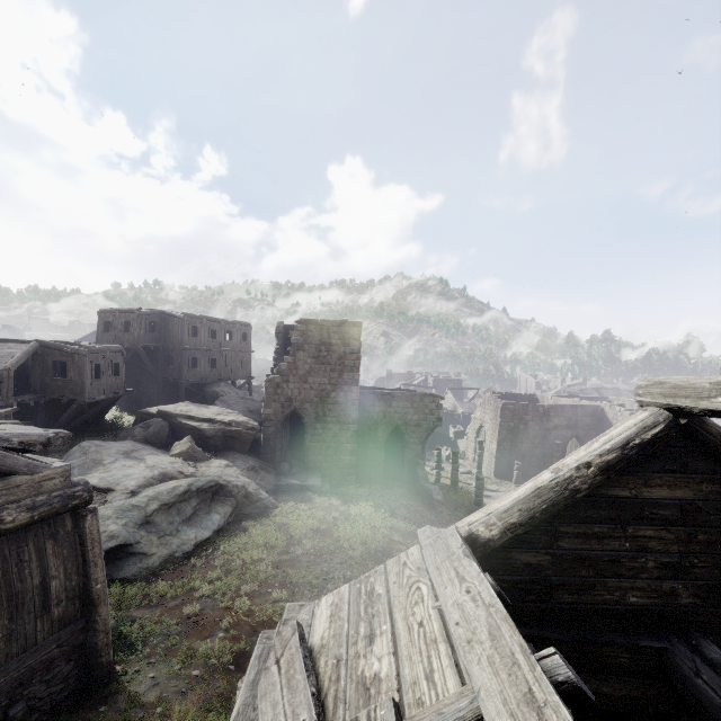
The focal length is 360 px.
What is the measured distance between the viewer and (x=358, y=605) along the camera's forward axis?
11.9 feet

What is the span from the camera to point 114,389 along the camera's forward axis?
23.6 meters

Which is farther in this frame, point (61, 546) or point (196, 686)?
point (196, 686)

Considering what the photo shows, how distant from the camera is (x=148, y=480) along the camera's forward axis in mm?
14445

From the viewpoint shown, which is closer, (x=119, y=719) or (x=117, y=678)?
(x=119, y=719)

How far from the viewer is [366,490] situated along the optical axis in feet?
71.1

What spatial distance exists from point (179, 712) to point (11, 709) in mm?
2567

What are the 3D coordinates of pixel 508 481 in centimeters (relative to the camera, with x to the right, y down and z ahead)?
(1296, 1059, 3153)

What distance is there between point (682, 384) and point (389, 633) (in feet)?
13.1

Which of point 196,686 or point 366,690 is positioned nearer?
point 366,690

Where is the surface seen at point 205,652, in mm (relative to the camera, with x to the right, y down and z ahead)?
(-3407, 6430, 7930)

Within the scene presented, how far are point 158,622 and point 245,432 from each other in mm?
12808

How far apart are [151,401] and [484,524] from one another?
3316 centimetres

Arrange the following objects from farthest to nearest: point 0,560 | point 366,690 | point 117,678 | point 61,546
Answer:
point 117,678
point 61,546
point 0,560
point 366,690

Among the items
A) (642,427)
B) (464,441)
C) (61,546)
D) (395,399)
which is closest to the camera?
(642,427)

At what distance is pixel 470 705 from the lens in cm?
218

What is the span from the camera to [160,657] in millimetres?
7695

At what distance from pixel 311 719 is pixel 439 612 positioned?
1190 millimetres

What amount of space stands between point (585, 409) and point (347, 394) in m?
24.4

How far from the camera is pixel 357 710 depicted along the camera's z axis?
2584mm

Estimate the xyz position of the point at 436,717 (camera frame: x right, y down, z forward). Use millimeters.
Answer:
(468, 2194, 2219)

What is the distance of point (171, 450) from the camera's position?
19.4 meters

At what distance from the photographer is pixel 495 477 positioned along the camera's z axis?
106ft
